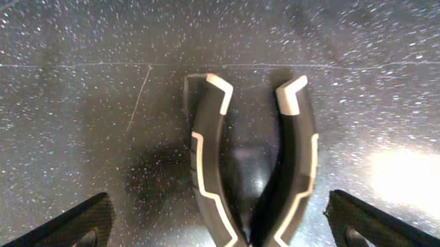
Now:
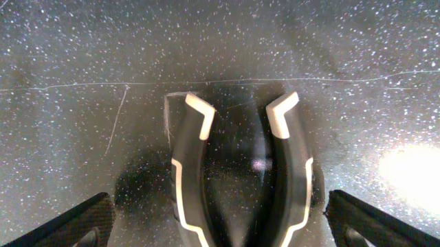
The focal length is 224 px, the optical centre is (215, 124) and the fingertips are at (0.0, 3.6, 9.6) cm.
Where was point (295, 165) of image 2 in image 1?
[303, 138]
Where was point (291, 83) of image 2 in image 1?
[298, 69]
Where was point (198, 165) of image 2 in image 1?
[217, 137]
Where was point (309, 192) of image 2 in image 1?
[314, 161]
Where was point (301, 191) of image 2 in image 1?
[307, 160]
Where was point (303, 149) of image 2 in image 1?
[310, 125]
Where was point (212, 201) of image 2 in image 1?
[225, 175]
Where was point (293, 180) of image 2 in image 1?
[301, 150]
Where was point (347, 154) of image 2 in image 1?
[345, 134]
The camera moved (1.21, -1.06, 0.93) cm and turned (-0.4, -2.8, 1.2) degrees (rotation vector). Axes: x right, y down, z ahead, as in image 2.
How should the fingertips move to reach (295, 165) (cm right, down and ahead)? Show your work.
In image 1: (303, 138)
Lens distortion: small
Corrected for the turn = (303, 138) rotated by (0.4, 2.8, -1.2) degrees = (316, 135)
Parallax in y = 135 − 165 = -30 px
Pixels from centre = 135 − 124 = 11 px
Depth = (focal length × move down − pixels from centre × move ahead) ÷ parallax = (224 × (-1.06) − 11 × 0.93) ÷ (-30) = (-237.44 − 10.23) ÷ (-30) = -247.67 ÷ (-30) = 8.3 cm
Right of the camera = (x − centre x) × depth ÷ focal length = (295 − 215) × 8.3 ÷ 224 = 3.0 cm
Down from the camera = (y − centre y) × depth ÷ focal length = (165 − 124) × 8.3 ÷ 224 = 1.5 cm
Offset = (right, down, depth) − fingertips = (3.0, 1.5, 8.3) − (0.0, 3.6, 9.6) = (3.0, -2.1, -1.3) cm
Would closing now pinch that exact spot? no
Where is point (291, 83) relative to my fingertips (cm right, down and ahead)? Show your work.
In image 1: (298, 69)
Lens distortion: small
Corrected for the turn = (298, 69) rotated by (0.4, 2.8, -1.2) degrees = (310, 64)
Parallax in x = 310 − 291 = 19 px
Pixels from centre = 310 − 215 = 95 px
Depth = (focal length × move right − pixels from centre × move ahead) ÷ parallax = (224 × 1.21 − 95 × 0.93) ÷ 19 = (271.04 − 88.35) ÷ 19 = 182.69 ÷ 19 = 9.6 cm
Right of the camera = (x − centre x) × depth ÷ focal length = (291 − 215) × 9.6 ÷ 224 = 3.3 cm
Down from the camera = (y − centre y) × depth ÷ focal length = (83 − 124) × 9.6 ÷ 224 = -1.8 cm
Offset = (right, down, depth) − fingertips = (3.3, -1.8, 9.6) − (0.0, 3.6, 9.6) = (3.3, -5.4, 0.0) cm
Would closing now pinch that exact spot? no
